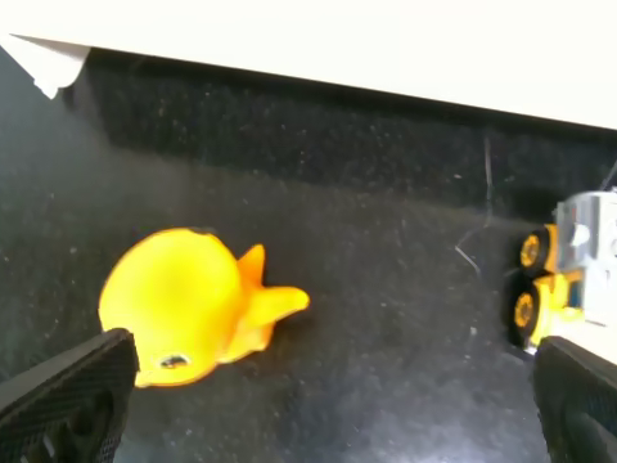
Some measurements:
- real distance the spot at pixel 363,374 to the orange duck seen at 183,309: 154 millimeters
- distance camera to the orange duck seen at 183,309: 174 millimeters
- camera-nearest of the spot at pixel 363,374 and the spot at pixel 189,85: The spot at pixel 363,374
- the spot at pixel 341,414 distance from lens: 273 millimeters
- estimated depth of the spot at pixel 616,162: 328 millimeters
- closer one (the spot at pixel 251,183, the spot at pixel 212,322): The spot at pixel 212,322
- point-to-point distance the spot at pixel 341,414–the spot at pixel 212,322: 138 millimeters
